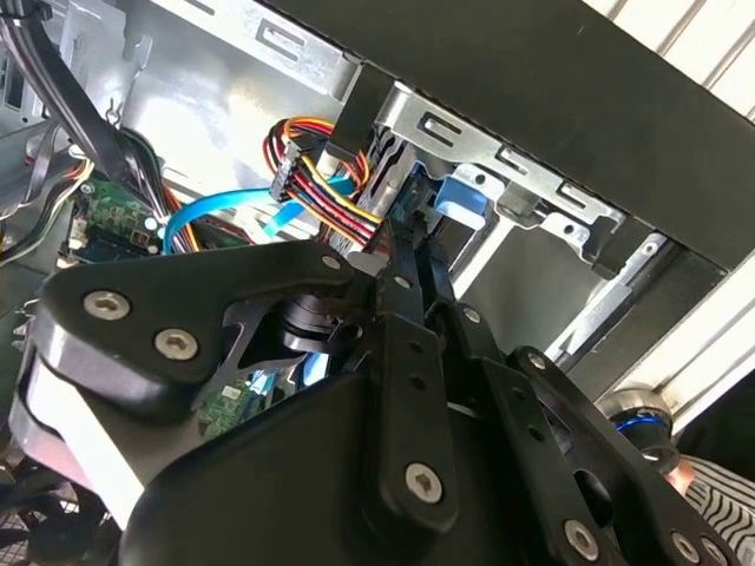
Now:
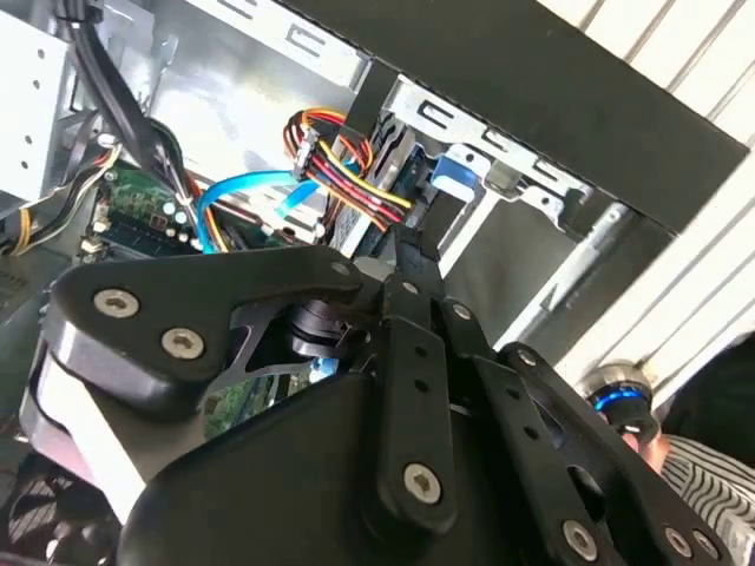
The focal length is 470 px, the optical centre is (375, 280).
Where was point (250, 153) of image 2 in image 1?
[240, 164]
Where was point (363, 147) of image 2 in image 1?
[359, 161]
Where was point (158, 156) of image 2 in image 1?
[131, 169]
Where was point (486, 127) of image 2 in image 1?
[501, 145]
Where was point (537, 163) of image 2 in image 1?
[561, 187]
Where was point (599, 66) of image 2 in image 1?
[642, 72]
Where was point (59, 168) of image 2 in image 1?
[19, 183]
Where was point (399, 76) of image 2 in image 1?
[395, 83]
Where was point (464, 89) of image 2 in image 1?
[474, 99]
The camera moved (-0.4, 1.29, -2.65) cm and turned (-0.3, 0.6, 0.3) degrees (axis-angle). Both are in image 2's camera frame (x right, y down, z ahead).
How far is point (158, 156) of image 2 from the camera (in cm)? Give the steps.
In image 1: (131, 169)
Lens distortion: small
Without the rotation = (131, 169) rotated by (0.3, -0.6, -0.3) degrees = (124, 167)
Shift in x = 124 - 158 = -34 px
Pixels from centre = 124 - 375 = -251 px
Depth = (focal length * move right - pixels from centre * move ahead) / shift = (470 * (-0.4) - (-251) * (-2.65)) / (-34) = (-188 - 665.15) / (-34) = -853.15 / (-34) = 25.1 cm
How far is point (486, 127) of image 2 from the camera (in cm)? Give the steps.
In image 1: (501, 145)
Lens distortion: small
Without the rotation = (501, 145) rotated by (0.3, -0.6, -0.3) degrees = (495, 142)
Shift in y = 142 - 127 = 15 px
Pixels from centre = 142 - 280 = -138 px
Depth = (focal length * move down - pixels from centre * move ahead) / shift = (470 * 1.29 - (-138) * (-2.65)) / 15 = (606.3 - 365.7) / 15 = 240.6 / 15 = 16.0 cm
